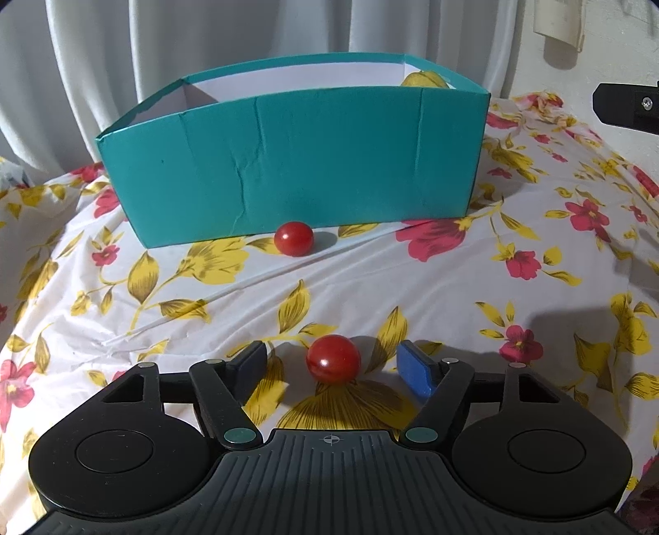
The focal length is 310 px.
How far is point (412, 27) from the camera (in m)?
0.391
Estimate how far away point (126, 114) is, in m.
0.194
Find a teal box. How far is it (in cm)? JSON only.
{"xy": [323, 140], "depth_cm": 18.4}
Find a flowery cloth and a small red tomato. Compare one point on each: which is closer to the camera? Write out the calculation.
Flowery cloth: at (547, 275), depth ~ 19.4 cm
Small red tomato: at (333, 357), depth ~ 14.3 cm
Comparison: 14.3 < 19.4
Answer: small red tomato
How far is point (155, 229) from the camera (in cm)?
22.1
